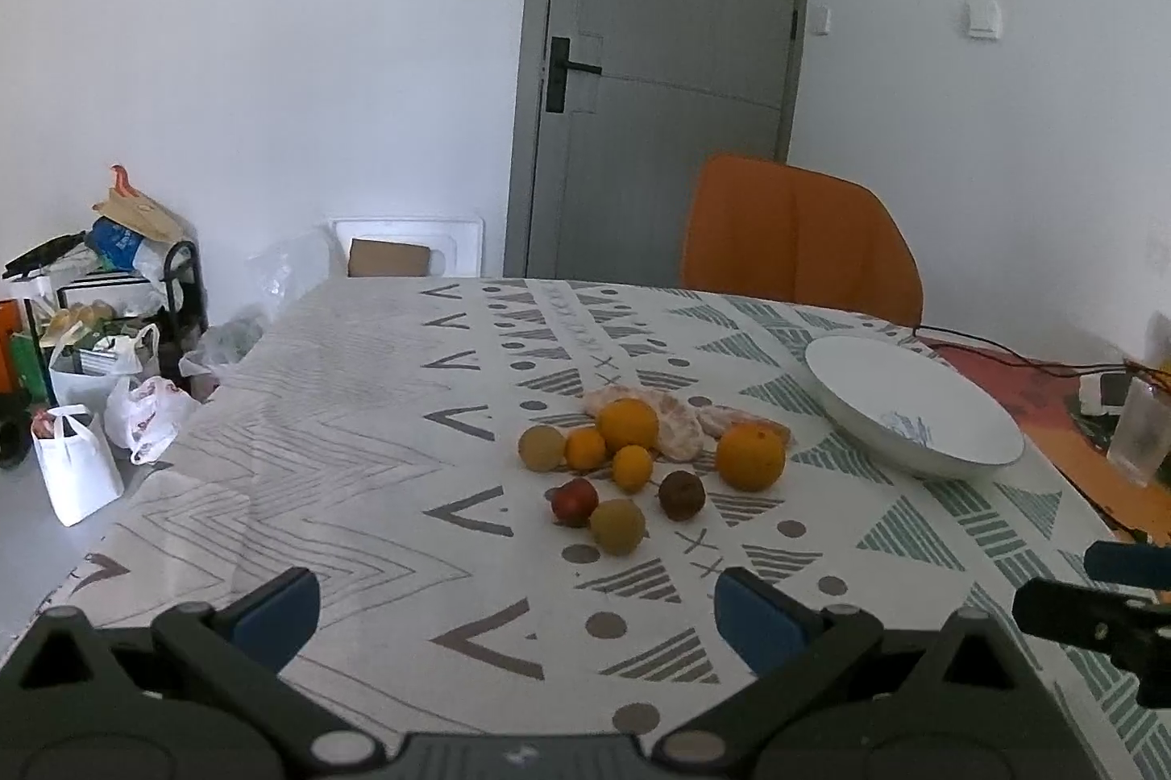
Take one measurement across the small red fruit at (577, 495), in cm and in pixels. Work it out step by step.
Actual span ≈ 2.6 cm
Opposite edges: (561, 523), (587, 479)
Apparent span = √((587 − 561)² + (523 − 479)²) = 51 px
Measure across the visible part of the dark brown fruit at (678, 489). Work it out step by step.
Actual span ≈ 2.7 cm
Opposite edges: (669, 474), (694, 516)
Apparent span = √((694 − 669)² + (516 − 474)²) = 49 px
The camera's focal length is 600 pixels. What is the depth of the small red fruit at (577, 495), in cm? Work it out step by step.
Distance from the camera = focal length × actual span ÷ apparent span = 600 × 2.6 ÷ 51 = 30.6 cm
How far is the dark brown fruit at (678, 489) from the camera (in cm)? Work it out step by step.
Distance from the camera = focal length × actual span ÷ apparent span = 600 × 2.7 ÷ 49 = 33.1 cm
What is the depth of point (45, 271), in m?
1.417
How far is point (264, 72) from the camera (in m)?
1.461
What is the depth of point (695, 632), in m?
0.252
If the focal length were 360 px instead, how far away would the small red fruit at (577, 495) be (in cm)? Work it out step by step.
Distance from the camera = focal length × actual span ÷ apparent span = 360 × 2.6 ÷ 51 = 18.4 cm
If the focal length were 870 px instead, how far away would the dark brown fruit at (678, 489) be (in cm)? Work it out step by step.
Distance from the camera = focal length × actual span ÷ apparent span = 870 × 2.7 ÷ 49 = 47.9 cm
